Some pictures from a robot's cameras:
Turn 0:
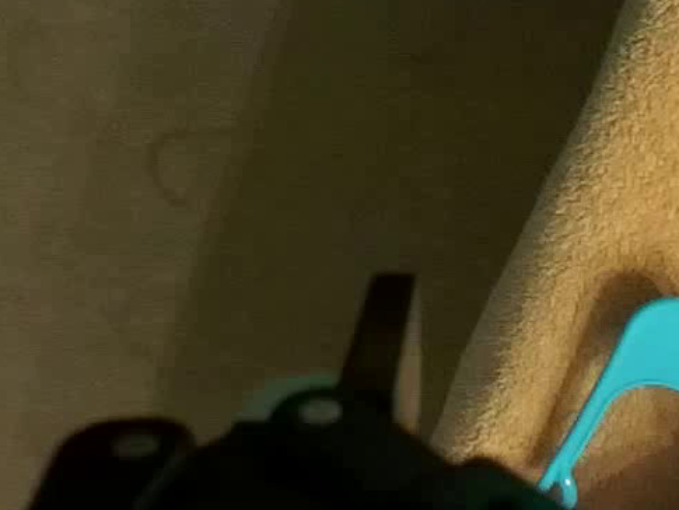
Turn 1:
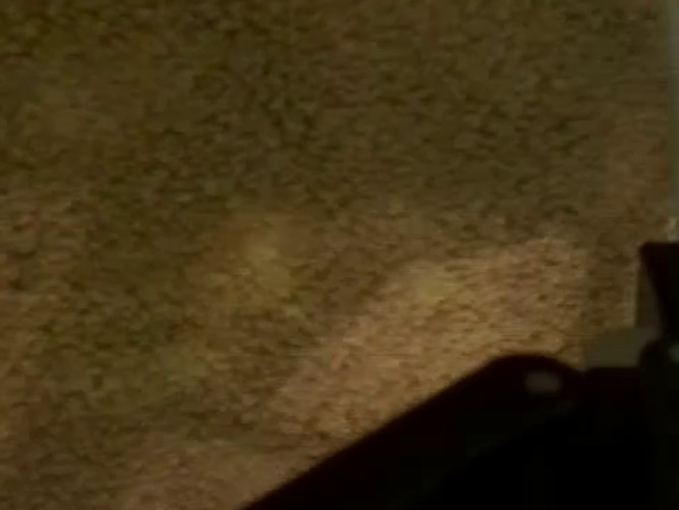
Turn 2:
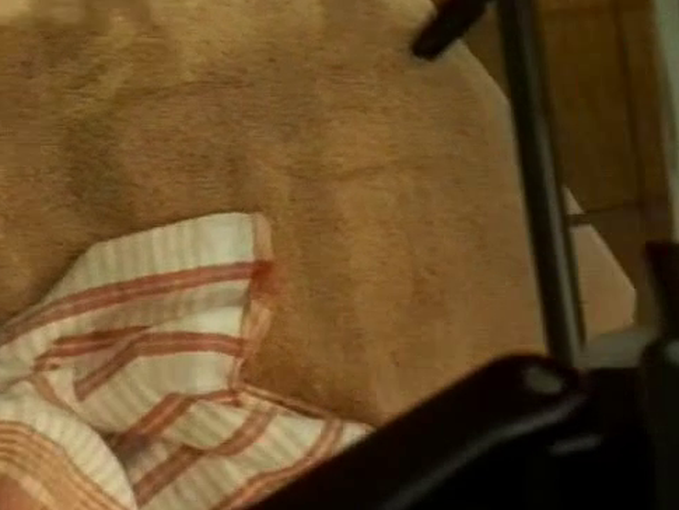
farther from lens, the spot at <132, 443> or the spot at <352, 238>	The spot at <352, 238>
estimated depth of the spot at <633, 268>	1.7 feet
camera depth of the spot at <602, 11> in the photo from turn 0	3.7 feet
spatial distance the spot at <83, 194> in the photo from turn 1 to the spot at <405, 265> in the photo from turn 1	0.2 feet
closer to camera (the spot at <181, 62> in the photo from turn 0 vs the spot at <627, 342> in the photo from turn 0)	The spot at <627, 342> in the photo from turn 0
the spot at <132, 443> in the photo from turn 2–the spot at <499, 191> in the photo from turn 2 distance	0.7 feet
